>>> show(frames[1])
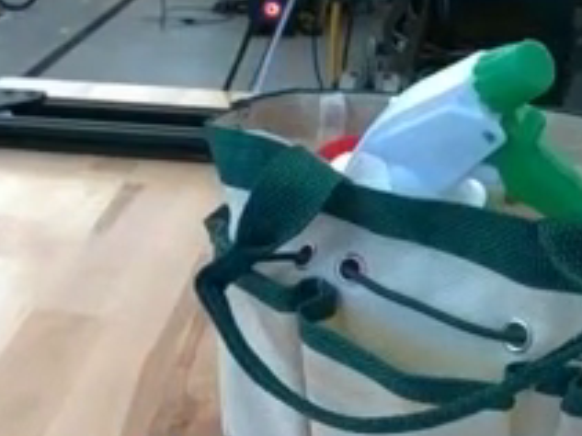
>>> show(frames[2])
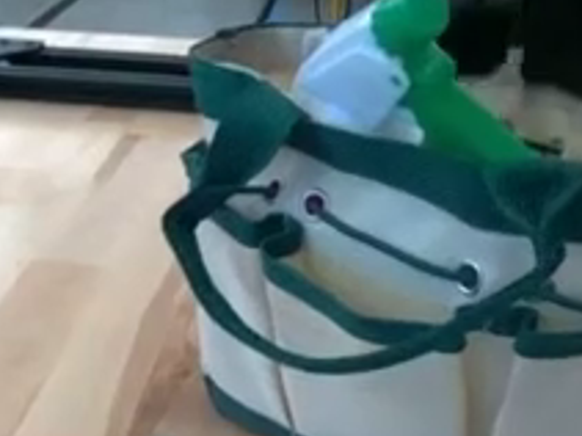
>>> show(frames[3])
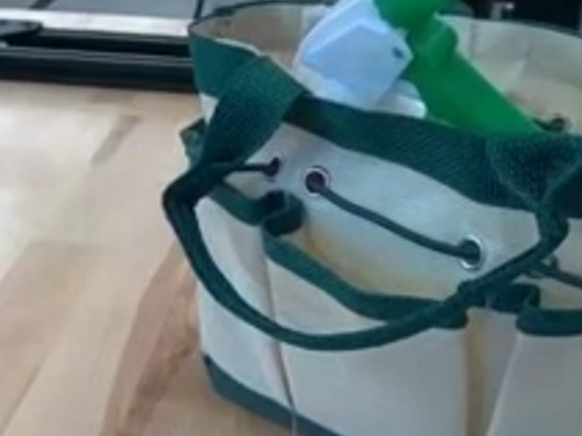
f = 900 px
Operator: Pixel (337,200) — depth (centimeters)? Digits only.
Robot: 27.7
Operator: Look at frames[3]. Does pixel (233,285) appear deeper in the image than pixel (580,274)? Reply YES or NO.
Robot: YES.
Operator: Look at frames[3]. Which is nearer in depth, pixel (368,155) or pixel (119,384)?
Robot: pixel (368,155)
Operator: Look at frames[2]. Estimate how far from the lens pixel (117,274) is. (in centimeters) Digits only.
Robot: 47.2
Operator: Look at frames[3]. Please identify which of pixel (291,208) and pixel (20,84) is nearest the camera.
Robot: pixel (291,208)
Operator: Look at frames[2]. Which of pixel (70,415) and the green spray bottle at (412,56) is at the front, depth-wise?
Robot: green spray bottle at (412,56)
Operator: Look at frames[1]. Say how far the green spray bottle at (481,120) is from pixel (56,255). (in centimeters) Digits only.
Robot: 33.4
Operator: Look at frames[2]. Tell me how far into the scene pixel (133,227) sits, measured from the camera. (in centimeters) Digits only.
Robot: 52.0
